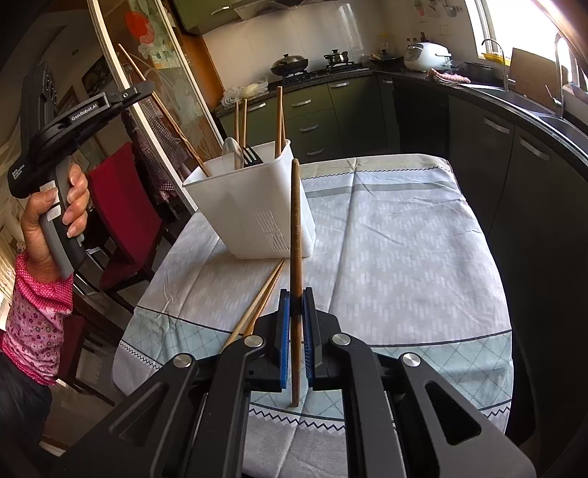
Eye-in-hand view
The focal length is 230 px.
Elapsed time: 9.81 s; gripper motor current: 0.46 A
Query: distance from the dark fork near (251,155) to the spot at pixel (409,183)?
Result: 28.8 centimetres
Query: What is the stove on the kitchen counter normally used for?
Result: Cooking food.
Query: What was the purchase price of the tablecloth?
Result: The photo cannot show that.
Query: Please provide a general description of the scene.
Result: The photo shows a kitchen with dark cabinets and a table covered by a pale cloth, on which a white container of utensils stands. Thin wooden sticks lie nearby, and a black gripper extends into view from the bottom. At the left, a person's hand holds another black gripping device.
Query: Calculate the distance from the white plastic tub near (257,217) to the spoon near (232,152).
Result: 9.1 centimetres
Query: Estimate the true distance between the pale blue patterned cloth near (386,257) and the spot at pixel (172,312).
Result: 34.4 centimetres
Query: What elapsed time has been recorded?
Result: The recorded elapsed time is 9.81 s.
